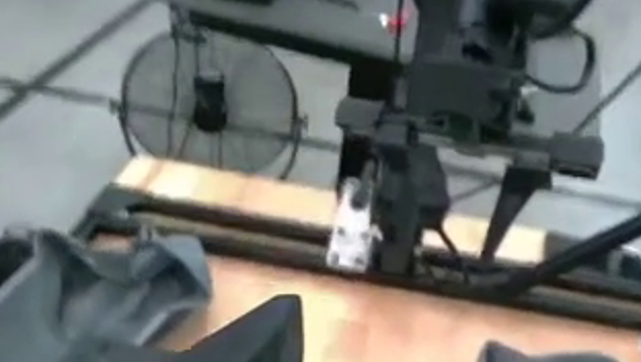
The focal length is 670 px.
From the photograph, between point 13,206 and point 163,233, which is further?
point 13,206

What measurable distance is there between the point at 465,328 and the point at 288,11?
677mm

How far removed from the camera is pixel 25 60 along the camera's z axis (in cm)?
312.6

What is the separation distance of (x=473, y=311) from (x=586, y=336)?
143 millimetres

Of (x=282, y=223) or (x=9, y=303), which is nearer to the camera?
(x=9, y=303)

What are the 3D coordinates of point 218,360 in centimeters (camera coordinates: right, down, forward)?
(-1.2, 2.2, 8.1)

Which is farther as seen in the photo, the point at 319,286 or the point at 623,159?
the point at 623,159

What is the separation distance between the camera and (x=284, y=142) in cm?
232.9

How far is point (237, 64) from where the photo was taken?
7.092ft

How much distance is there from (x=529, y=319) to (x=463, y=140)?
44.2 cm

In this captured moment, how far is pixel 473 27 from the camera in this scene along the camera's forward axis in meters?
0.430

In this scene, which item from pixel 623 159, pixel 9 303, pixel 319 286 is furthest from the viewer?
pixel 623 159

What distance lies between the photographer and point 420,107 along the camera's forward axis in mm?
424

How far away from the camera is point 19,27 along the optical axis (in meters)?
3.403

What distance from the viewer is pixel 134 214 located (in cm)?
86.2

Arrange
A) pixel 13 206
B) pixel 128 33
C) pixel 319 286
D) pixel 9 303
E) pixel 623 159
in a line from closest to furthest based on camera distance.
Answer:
pixel 9 303 → pixel 319 286 → pixel 13 206 → pixel 623 159 → pixel 128 33

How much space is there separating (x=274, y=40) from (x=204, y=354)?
1.110 metres

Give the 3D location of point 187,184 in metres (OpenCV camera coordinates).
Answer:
(-0.176, 0.005, 0.943)

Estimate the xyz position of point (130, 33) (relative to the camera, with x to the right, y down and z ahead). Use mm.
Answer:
(-924, -726, 3474)

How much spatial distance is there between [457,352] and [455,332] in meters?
0.031

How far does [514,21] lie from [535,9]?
0.126 feet

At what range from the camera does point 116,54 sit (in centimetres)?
328.0

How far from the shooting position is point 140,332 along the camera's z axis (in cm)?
70.6
